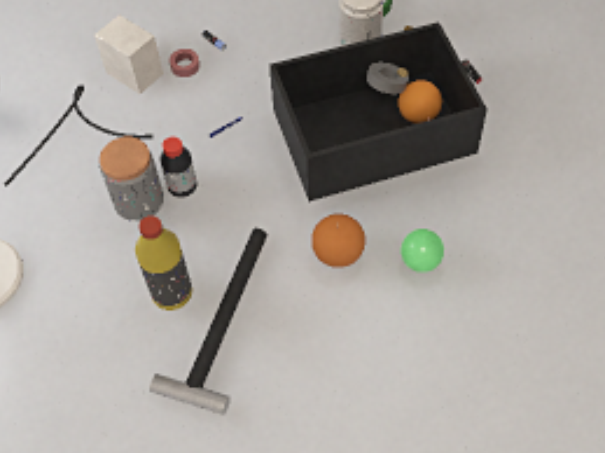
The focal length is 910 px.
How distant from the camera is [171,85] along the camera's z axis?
5.330 feet

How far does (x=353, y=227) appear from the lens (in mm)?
1376

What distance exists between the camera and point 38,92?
162.5cm

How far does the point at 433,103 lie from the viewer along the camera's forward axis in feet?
4.938

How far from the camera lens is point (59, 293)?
1.417 meters

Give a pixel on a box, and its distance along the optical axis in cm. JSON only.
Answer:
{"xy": [129, 54], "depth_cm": 153.3}

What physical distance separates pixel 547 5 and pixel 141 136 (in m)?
0.799

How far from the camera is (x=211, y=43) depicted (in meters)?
1.668

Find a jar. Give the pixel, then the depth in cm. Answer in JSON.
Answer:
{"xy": [131, 178], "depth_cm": 138.1}

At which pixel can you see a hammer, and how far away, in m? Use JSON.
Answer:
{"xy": [213, 339], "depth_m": 1.340}

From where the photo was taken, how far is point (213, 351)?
1335 mm

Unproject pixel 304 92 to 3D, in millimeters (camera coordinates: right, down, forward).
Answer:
(5, -231, 1559)

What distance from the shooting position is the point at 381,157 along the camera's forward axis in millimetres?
1446

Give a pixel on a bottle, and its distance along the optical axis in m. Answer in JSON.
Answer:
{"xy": [178, 169], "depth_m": 1.434}

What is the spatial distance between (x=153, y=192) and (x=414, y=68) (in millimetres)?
511

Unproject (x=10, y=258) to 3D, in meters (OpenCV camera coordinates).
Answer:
(-0.442, 0.046, 1.432)
